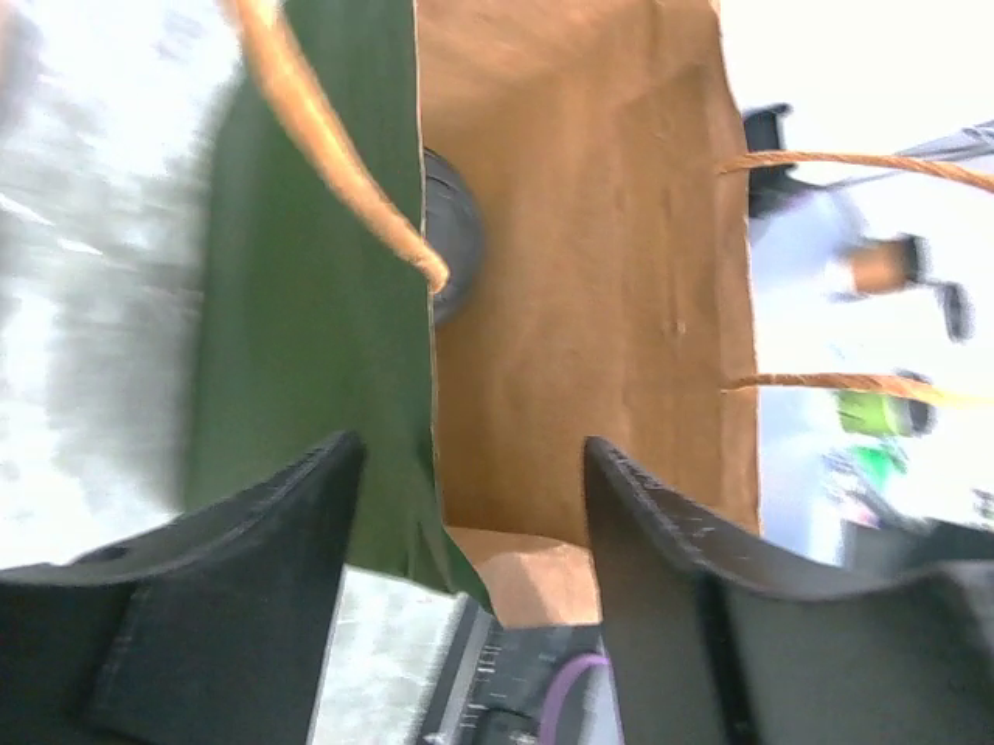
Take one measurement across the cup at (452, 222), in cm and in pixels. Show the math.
Real size: about 6.8 cm
Edge pixels: (447, 163), (461, 305)
Size in pixels = sqrt((461 - 447)^2 + (305 - 163)^2) = 143 px
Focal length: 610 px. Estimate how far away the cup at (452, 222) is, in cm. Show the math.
Depth = focal length * real size / size in pixels = 610 * 6.8 / 143 = 29.0 cm
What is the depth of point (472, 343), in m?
0.30
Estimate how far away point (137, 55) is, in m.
0.34
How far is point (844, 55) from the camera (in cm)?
73.2
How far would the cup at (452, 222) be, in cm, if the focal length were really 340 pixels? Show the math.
Depth = focal length * real size / size in pixels = 340 * 6.8 / 143 = 16.2 cm
